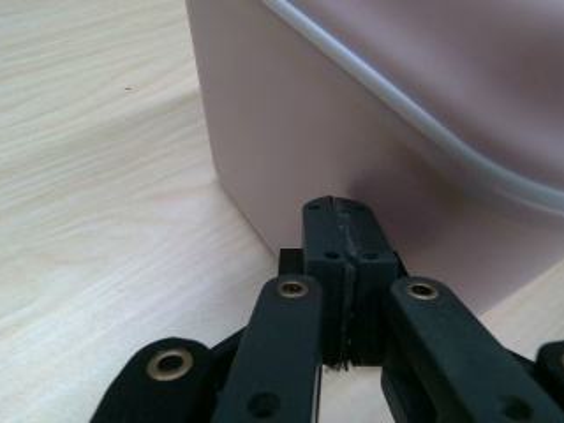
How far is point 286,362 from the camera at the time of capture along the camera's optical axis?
5.5 cm

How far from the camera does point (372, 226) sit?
0.09 metres

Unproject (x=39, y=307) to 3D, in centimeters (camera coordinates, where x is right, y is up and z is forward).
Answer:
(-10.8, -4.3, 17.5)

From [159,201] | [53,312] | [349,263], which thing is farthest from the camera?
[159,201]

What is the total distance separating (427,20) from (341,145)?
3.5 cm

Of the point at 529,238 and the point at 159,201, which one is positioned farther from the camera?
the point at 159,201

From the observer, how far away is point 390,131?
76 millimetres

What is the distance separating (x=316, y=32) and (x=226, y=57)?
0.206 ft

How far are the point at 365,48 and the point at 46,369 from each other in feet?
0.56

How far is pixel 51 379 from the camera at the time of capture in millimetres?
158

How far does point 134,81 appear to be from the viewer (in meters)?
0.27

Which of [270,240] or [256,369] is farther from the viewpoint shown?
[270,240]

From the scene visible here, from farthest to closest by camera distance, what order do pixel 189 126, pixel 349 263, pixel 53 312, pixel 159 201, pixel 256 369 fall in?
pixel 189 126
pixel 159 201
pixel 53 312
pixel 349 263
pixel 256 369

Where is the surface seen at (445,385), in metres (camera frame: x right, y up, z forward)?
(0.023, -0.024, 0.052)

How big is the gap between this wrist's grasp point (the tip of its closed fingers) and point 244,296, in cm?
8.3

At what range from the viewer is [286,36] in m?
0.09

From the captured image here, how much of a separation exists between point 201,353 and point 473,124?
0.188 ft

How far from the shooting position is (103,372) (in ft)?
0.53

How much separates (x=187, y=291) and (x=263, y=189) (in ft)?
0.20

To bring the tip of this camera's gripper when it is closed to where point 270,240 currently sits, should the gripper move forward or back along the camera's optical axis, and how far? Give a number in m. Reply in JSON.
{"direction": "forward", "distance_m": 0.077}

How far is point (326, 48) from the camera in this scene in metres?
0.08

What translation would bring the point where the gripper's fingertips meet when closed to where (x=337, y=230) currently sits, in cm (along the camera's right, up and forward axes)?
(-0.3, 0.3, -2.5)

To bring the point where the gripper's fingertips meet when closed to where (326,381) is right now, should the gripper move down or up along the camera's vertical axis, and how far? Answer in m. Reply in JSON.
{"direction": "down", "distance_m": 0.064}

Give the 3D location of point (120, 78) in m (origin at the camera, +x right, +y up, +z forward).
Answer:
(-0.112, 0.093, 0.272)

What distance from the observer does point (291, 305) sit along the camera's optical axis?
0.07 m

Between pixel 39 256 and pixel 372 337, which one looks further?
pixel 39 256

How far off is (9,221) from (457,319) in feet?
0.71
